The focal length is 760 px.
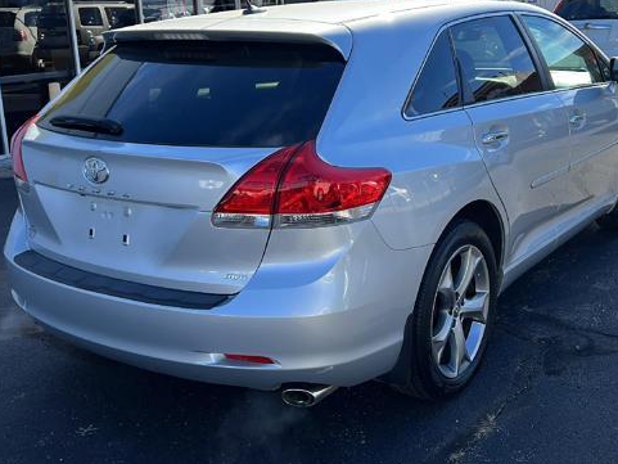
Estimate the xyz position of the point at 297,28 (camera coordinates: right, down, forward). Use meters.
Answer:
(-0.05, -0.82, 3.07)

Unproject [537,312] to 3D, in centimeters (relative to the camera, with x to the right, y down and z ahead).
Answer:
(134, 47, 443)

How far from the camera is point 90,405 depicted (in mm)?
3651

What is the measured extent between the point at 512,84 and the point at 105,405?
2585 mm

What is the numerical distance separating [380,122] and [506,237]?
3.82 feet

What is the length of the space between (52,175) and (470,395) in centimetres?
211

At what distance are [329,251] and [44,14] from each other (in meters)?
8.36

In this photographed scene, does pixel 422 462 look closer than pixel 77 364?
Yes

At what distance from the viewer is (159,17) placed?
1159 cm

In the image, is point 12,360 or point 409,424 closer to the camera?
point 409,424

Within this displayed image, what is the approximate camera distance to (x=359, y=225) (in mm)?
2765

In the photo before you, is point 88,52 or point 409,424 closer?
point 409,424

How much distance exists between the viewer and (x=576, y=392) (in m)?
3.54

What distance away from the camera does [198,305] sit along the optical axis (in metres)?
2.79

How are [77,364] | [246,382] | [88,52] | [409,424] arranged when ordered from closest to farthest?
1. [246,382]
2. [409,424]
3. [77,364]
4. [88,52]

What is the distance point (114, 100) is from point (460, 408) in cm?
204

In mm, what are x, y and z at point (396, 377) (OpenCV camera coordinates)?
(358, 594, 3136)

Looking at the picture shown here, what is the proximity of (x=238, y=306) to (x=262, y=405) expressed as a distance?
100 centimetres

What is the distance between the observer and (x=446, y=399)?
348 centimetres

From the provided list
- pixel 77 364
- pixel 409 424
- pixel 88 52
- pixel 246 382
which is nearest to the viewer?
pixel 246 382

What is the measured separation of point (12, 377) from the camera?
157 inches

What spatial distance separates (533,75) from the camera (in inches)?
165

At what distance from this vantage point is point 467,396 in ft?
11.7
